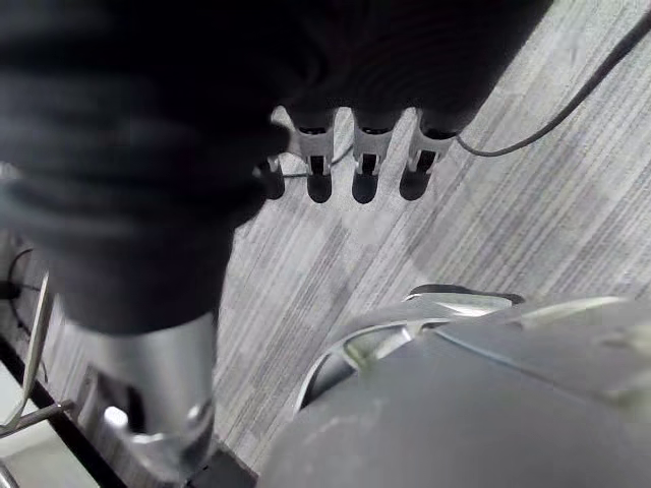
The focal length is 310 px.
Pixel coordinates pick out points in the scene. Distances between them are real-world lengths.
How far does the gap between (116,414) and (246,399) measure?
2.387 feet

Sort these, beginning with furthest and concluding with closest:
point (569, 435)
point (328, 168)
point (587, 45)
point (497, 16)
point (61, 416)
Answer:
point (61, 416) > point (587, 45) > point (328, 168) > point (569, 435) > point (497, 16)

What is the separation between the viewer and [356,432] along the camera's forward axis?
10.9cm

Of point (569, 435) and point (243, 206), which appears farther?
point (569, 435)

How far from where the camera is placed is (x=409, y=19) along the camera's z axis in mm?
60

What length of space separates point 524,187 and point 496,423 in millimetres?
553

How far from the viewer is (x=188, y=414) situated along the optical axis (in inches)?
3.14

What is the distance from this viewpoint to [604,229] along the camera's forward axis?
0.490 m

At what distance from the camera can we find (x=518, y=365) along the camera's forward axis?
0.388 ft

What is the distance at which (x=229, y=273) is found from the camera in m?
0.737

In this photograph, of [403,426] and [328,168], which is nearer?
[403,426]

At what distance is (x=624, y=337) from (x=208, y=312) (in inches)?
6.46

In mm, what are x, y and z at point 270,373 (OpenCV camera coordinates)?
(-105, 269, 706)

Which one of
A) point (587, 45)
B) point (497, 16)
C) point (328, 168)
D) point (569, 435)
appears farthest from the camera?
point (587, 45)

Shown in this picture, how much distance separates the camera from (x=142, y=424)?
0.251 ft

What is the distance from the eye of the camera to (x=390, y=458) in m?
0.097

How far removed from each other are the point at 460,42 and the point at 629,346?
134 millimetres

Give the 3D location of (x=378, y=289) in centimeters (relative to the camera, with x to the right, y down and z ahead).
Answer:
(12.7, 6.8, 62.4)

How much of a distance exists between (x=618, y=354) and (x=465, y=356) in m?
0.055

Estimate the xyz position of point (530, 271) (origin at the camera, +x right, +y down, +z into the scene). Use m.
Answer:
(0.367, 0.028, 0.529)

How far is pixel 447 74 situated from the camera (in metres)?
0.073

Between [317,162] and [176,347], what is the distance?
0.108 metres
